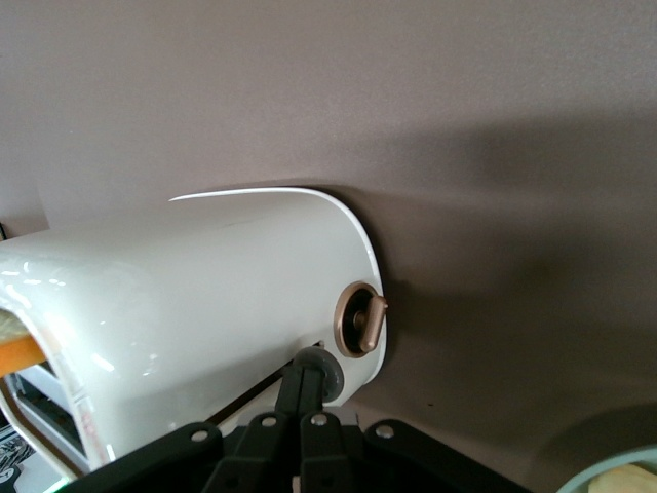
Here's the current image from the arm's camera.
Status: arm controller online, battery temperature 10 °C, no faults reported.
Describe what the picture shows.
A black gripper reaches toward a glossy toaster with a copper-coloured dial, set against a plain greyish-brown surface, with part of a pale round dish at the lower right.
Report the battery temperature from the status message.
The battery temperature is 10 °C.
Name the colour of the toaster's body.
Glossy white.
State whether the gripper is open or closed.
The gripper looks closed.
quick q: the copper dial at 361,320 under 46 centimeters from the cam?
yep
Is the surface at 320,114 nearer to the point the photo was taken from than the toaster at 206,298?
nope
